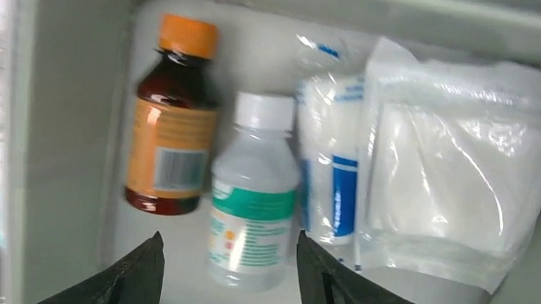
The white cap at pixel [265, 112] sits 7.2 inches from the camera.
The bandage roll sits 7.4 inches from the camera.
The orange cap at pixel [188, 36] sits 7.1 inches from the camera.
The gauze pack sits 7.1 inches from the camera.
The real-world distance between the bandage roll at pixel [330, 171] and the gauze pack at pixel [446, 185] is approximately 2.2 inches.
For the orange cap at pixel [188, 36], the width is 0.6 inches.
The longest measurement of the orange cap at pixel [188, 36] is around 1.1 inches.
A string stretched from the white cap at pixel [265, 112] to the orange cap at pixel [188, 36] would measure 2.0 inches.
